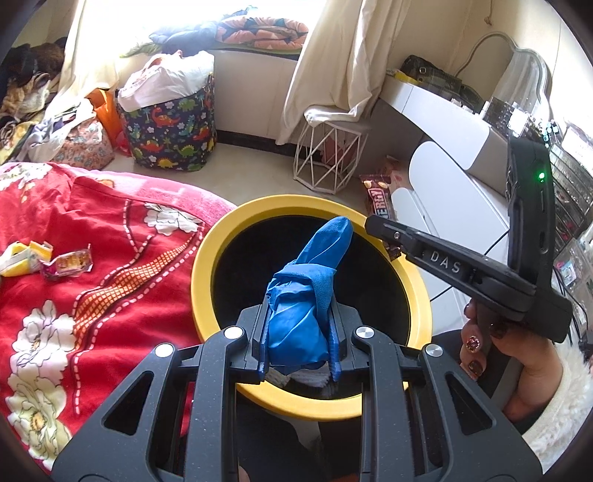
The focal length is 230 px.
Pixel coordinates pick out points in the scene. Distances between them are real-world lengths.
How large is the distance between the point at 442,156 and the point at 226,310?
65.6 cm

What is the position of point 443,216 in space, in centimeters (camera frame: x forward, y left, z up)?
(51.0, -38.6, 5.2)

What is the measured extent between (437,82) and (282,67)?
0.850 metres

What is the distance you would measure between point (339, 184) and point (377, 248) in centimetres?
100.4

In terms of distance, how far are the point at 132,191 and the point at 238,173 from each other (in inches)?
39.06

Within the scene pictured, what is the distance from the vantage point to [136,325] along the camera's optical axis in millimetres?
159

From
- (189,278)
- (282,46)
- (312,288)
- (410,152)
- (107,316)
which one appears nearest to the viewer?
(312,288)

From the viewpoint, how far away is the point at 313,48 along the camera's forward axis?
0.834m

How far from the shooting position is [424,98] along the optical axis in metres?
0.618

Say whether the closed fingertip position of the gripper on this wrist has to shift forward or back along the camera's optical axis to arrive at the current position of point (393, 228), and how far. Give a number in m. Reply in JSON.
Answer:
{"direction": "forward", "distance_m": 0.036}

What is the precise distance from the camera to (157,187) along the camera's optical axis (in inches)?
11.54

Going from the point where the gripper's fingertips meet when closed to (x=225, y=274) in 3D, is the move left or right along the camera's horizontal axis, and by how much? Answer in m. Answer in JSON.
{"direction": "left", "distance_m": 0.075}

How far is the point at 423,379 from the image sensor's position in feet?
0.188

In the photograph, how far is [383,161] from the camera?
119.8 centimetres

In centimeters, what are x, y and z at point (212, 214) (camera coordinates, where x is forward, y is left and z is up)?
(31.6, 12.1, 3.2)

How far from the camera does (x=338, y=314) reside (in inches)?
3.56

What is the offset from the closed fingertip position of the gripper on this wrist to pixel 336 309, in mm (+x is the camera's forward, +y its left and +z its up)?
(-37, -17, 3)

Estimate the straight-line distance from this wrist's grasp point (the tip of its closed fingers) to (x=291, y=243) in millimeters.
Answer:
194

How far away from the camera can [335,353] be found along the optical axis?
72 mm

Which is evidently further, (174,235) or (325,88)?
(325,88)

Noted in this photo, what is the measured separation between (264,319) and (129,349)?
16.1cm

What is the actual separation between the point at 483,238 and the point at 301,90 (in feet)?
3.471

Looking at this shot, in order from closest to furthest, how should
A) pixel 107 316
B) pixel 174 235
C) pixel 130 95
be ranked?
pixel 107 316, pixel 174 235, pixel 130 95

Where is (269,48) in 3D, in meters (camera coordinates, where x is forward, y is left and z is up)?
(0.951, 0.148, 1.049)

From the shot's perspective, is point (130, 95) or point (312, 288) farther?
point (130, 95)

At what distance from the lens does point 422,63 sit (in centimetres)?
82.6

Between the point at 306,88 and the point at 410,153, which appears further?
the point at 410,153
